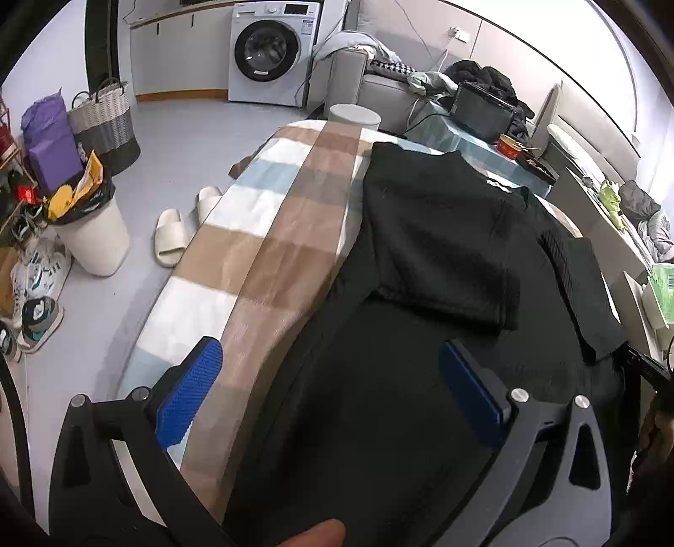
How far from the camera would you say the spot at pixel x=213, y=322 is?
19.5 centimetres
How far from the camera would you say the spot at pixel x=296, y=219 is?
28.3 centimetres
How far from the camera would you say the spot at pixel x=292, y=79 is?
167.7 centimetres
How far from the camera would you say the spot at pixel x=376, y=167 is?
34.8 centimetres
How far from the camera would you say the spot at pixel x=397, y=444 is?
14.6 centimetres
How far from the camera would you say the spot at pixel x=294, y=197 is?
30.6 centimetres
